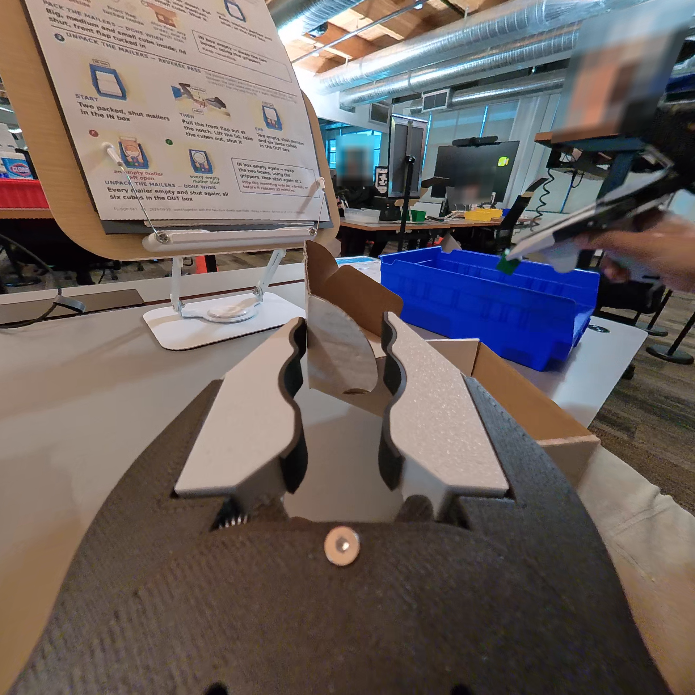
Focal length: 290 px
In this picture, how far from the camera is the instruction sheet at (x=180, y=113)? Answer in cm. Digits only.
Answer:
32.4
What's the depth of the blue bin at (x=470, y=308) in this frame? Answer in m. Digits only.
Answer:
0.410
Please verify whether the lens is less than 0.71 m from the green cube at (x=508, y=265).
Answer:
Yes.
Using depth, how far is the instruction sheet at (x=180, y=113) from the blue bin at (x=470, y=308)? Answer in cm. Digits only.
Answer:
42.2
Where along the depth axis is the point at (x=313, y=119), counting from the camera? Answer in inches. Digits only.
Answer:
17.4
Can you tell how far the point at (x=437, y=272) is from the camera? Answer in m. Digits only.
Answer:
0.424
